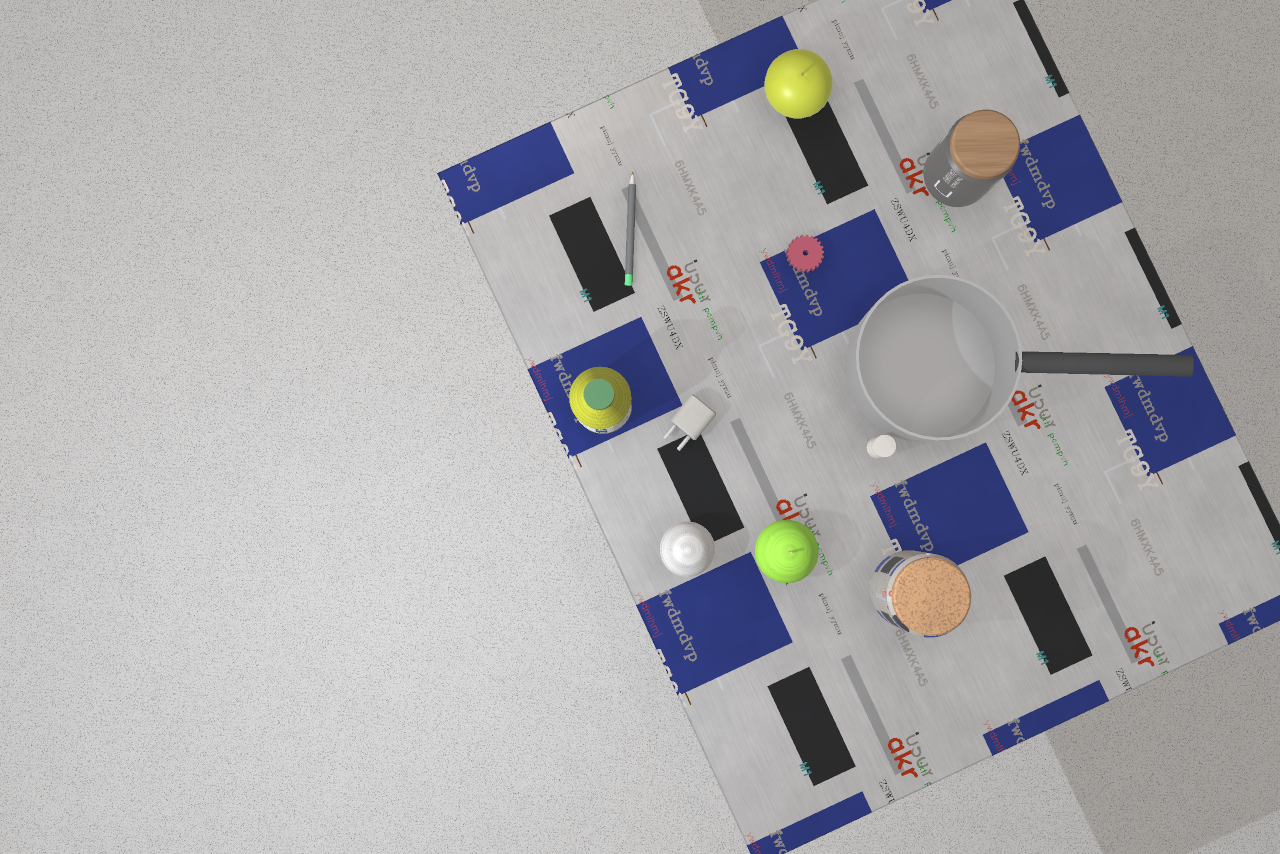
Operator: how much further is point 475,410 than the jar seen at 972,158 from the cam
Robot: 0.81 m
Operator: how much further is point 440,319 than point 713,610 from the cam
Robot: 0.70 m
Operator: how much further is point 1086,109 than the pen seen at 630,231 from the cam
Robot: 0.70 m
